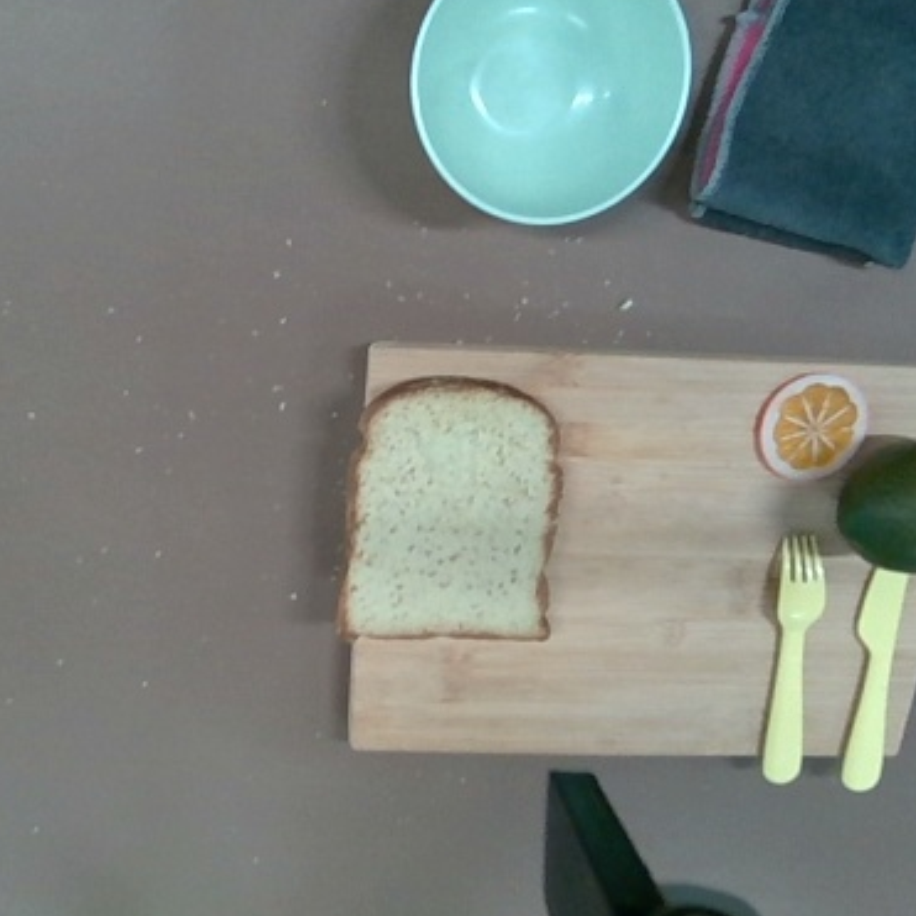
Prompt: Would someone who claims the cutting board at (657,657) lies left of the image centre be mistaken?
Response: yes

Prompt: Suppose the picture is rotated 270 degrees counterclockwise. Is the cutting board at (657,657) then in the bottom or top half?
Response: bottom

